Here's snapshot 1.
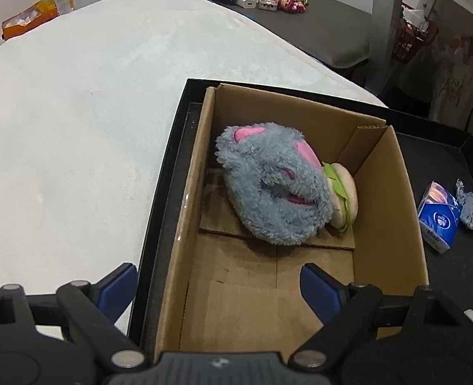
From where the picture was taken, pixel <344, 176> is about 247 mm away.
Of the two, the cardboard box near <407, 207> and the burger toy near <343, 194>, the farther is the burger toy.
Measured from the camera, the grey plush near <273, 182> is 213 mm away.
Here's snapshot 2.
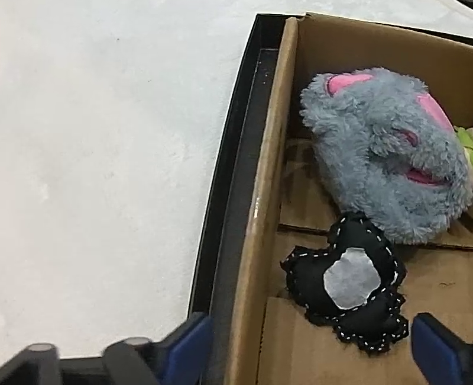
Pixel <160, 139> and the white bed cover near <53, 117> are 100 mm apart.
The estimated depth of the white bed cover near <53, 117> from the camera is 328 mm.
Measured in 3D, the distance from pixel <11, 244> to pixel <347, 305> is 215 mm.
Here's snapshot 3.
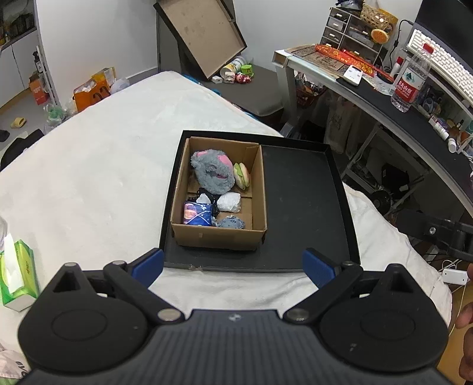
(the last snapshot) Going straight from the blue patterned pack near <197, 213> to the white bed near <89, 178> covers 317 mm.
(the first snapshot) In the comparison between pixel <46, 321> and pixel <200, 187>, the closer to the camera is pixel <46, 321>.
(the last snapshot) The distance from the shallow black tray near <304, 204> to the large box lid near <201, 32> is 800 mm.
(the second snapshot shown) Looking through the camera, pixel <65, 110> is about 330 mm away.
